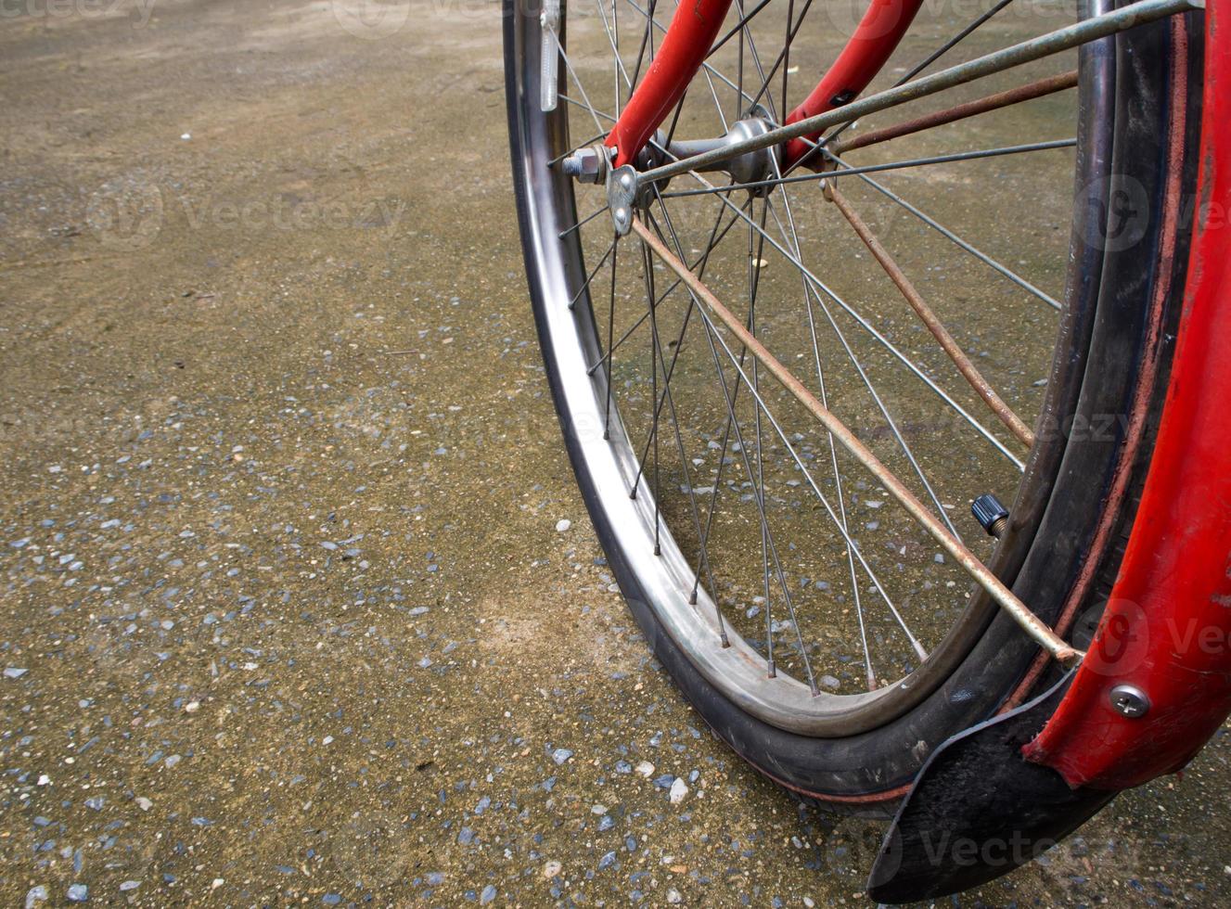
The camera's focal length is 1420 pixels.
**Do you know how wide the rusty metal rod located at column 865, row 457 is? Give it in centimetres.**
0.5

**What's the camera depth reading for the rusty metal rod located at column 865, row 457? Give it in centimetres.**
56.4

